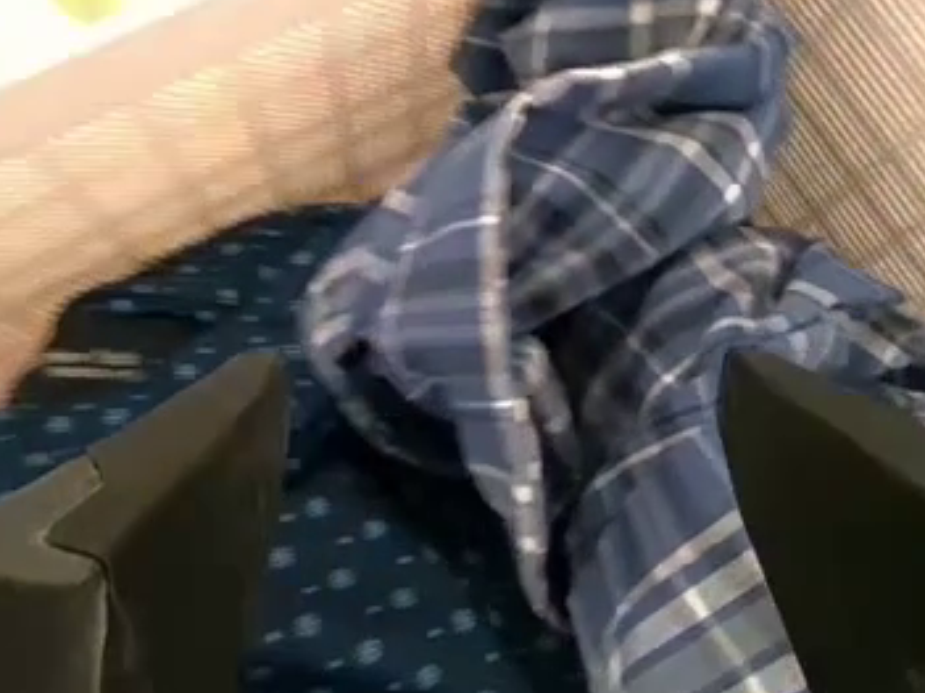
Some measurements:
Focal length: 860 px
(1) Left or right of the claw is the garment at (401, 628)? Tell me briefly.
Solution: From what I can see, left.
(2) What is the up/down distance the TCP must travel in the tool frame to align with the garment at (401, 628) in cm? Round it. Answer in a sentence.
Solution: Offset is 9 cm down.
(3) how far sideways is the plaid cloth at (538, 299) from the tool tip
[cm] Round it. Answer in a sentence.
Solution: It's 2 cm to the right.
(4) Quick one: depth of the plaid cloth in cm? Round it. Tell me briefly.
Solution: 20 cm from the camera.
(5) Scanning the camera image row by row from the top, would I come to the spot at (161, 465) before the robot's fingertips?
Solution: No.
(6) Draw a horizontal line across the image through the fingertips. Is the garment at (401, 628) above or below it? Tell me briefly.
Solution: In the image, the garment at (401, 628) is below the fingertips.
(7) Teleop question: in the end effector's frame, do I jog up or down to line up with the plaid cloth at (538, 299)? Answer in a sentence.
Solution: Move the gripper down.
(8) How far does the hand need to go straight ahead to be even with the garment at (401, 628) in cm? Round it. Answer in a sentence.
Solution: The garment at (401, 628) is 5 cm ahead.
